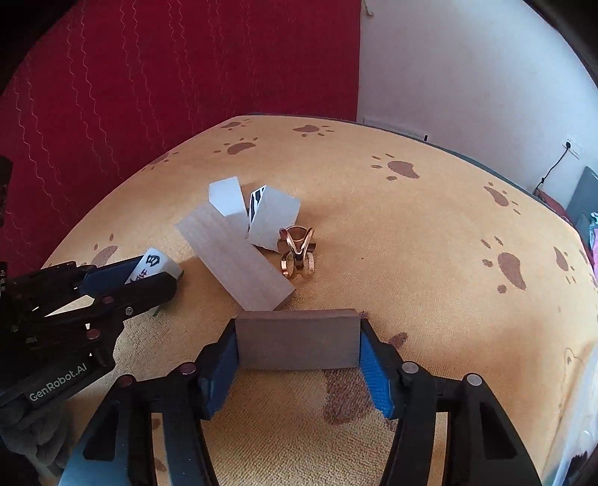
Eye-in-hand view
- point (157,120) camera depth: 0.289 m
- point (350,77) distance from lens: 0.905 m
- point (329,400) depth: 0.101 m
- estimated depth of point (258,175): 0.234 m
- point (176,339) camera range: 0.123 m
- measured distance point (133,371) to point (329,400): 0.122 m
- distance between point (258,175) and point (176,339): 0.184 m
